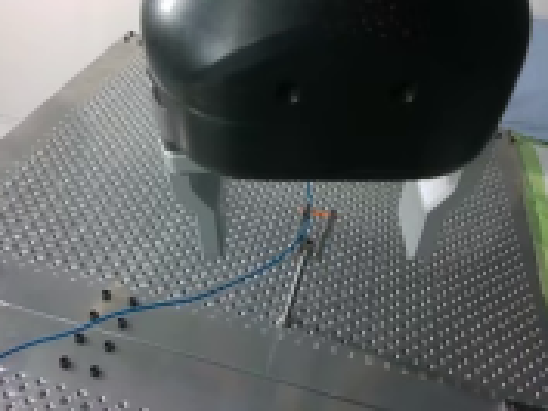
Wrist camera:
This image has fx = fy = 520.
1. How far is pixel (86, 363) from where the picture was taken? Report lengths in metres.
approx. 0.504 m
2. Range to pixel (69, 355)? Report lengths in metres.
approx. 0.507 m
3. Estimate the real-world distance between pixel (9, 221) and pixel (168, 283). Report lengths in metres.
approx. 0.211 m
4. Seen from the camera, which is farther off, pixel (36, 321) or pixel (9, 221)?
pixel (9, 221)
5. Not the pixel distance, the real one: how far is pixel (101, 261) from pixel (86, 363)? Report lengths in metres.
approx. 0.139 m
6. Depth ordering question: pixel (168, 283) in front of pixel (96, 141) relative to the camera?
yes
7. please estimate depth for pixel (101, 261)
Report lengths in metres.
approx. 0.609 m
